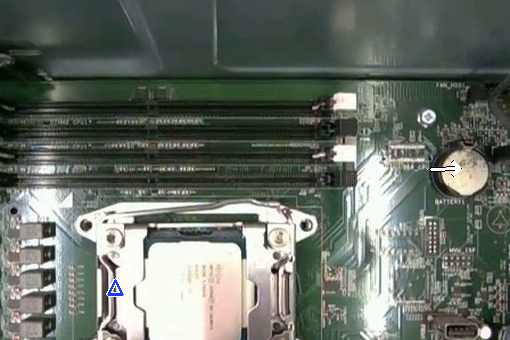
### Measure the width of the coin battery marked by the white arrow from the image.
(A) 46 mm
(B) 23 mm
B

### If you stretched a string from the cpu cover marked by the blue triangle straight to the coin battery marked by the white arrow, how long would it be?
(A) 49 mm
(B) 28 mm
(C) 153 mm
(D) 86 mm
C

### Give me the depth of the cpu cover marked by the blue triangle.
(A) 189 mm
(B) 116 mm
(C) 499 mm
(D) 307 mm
A

